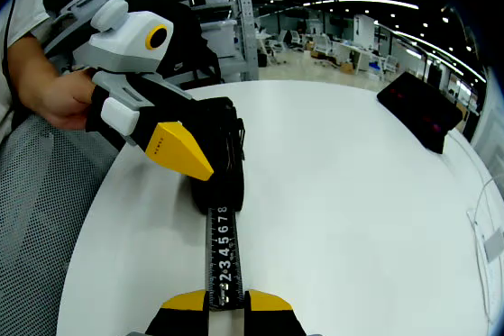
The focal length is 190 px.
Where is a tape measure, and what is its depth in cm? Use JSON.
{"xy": [225, 281], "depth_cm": 11.3}
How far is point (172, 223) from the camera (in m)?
0.173
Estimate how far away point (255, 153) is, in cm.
22.4
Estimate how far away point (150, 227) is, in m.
0.172
